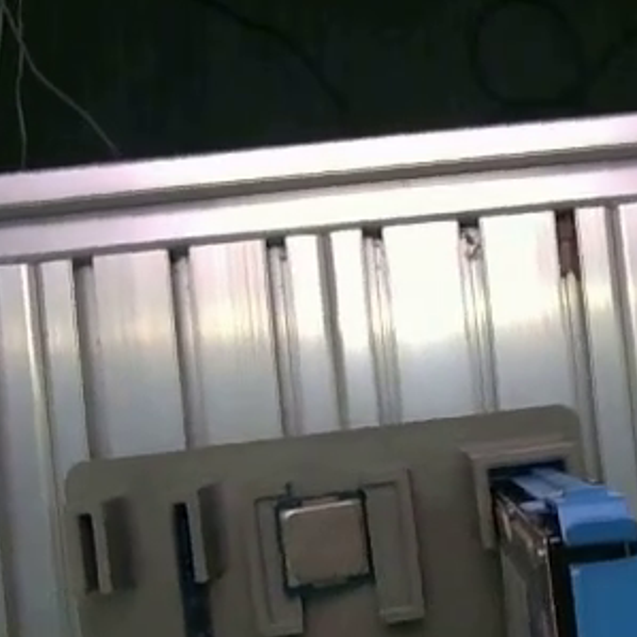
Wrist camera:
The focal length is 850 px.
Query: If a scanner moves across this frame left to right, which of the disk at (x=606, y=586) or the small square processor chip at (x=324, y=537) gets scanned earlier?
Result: the small square processor chip
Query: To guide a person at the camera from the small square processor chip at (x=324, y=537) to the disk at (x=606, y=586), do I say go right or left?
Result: right
